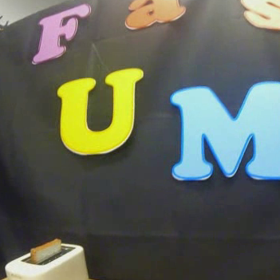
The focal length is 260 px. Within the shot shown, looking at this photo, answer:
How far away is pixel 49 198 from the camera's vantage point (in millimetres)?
838

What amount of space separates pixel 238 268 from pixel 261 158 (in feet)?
1.138

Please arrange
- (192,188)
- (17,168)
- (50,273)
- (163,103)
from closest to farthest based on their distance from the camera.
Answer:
(50,273)
(192,188)
(163,103)
(17,168)

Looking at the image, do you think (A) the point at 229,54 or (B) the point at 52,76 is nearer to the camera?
(A) the point at 229,54

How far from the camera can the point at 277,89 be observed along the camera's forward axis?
65.5 cm

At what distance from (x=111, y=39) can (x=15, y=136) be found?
54.1 centimetres

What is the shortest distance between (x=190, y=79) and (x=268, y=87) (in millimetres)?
221

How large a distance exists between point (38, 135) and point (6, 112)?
24.4cm

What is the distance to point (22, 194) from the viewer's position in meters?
0.886

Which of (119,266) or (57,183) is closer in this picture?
(119,266)

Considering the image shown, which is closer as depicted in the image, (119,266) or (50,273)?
(50,273)

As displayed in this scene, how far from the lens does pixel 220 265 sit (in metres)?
0.599

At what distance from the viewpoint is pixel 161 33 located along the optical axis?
2.694ft

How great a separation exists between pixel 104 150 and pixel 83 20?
0.660 metres

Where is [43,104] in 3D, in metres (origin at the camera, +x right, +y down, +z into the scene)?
(-0.353, -0.170, 0.928)

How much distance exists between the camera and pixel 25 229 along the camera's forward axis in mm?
860

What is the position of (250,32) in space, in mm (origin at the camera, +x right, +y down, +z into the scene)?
(325, -416, 720)

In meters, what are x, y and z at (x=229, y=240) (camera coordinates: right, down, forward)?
(0.239, 0.294, 0.608)

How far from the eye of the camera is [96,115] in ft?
2.728

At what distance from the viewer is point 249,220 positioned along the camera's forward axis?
0.605 metres

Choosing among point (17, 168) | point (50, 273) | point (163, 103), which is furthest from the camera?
point (17, 168)

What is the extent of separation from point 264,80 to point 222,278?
0.651 metres

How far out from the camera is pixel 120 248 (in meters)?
0.711
